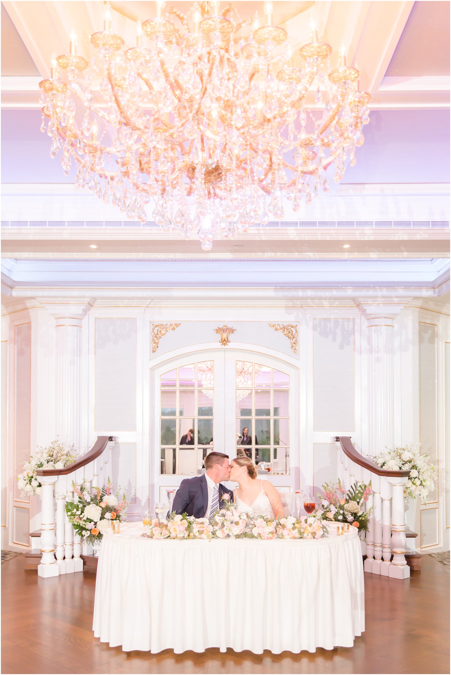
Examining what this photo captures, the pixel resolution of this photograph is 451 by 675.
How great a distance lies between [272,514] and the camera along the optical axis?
4.44 m

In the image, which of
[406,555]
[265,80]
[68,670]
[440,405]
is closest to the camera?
[265,80]

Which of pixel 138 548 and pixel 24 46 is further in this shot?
pixel 138 548

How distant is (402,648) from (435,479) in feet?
9.84

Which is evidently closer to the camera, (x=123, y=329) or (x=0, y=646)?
(x=0, y=646)

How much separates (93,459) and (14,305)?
230 centimetres

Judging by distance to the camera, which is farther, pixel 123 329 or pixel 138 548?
pixel 123 329

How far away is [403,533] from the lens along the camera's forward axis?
5.69m

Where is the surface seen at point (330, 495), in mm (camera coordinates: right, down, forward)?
(1100, 1659, 5875)

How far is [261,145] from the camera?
2.68 metres

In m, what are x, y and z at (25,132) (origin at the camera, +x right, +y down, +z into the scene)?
(-1.28, -1.31, 3.58)

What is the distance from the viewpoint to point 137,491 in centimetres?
679

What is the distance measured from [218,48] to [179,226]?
1.05 meters

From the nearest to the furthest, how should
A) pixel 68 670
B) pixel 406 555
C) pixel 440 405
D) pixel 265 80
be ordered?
pixel 265 80
pixel 68 670
pixel 406 555
pixel 440 405

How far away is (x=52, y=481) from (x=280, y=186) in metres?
4.19

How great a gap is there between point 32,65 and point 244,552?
10.4 feet

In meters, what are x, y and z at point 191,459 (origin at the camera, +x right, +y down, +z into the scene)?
(-0.41, 1.50, 6.89)

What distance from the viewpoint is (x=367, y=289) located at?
6.41 m

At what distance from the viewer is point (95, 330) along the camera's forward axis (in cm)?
693

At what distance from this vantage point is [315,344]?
694cm

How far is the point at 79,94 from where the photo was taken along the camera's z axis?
2516 millimetres

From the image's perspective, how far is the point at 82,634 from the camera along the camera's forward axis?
410cm

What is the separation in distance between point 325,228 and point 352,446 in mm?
2977
